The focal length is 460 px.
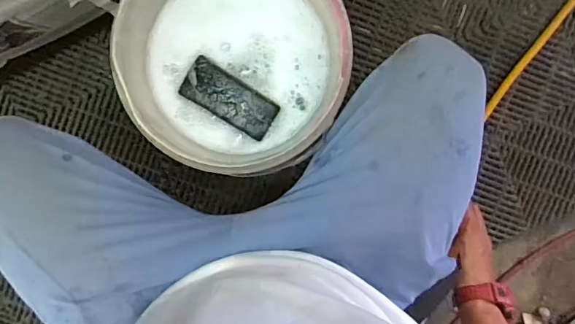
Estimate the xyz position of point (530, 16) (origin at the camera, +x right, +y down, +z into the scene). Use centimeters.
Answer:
(45.6, -27.3, 85.9)

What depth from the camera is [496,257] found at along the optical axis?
926 millimetres

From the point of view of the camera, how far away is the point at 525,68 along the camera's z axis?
2.867ft

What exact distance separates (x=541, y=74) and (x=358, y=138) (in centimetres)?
51.4

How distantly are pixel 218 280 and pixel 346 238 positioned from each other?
16.8 centimetres

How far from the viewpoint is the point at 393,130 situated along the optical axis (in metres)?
0.544

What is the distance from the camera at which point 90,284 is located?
54.2 centimetres

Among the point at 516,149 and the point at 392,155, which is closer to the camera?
the point at 392,155

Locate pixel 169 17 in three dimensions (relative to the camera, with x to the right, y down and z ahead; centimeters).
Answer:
(-17.0, -20.8, 66.0)

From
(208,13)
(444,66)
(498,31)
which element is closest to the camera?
(444,66)

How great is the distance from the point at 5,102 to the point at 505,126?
96.9cm

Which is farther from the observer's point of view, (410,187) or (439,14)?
(439,14)

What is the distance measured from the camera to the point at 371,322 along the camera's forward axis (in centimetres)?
40.5

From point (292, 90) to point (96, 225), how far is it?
12.97 inches

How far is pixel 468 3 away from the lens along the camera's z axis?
86.5cm

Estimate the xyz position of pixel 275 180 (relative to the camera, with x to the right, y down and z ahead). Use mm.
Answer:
(-23, 36, 886)

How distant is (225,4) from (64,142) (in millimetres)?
294

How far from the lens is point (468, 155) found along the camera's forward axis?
558mm

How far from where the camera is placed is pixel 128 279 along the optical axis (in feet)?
1.824

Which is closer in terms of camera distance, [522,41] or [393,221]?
[393,221]

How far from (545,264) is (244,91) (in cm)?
72.8

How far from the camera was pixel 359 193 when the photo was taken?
564 mm

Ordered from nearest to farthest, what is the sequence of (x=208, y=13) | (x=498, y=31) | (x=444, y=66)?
(x=444, y=66) < (x=208, y=13) < (x=498, y=31)
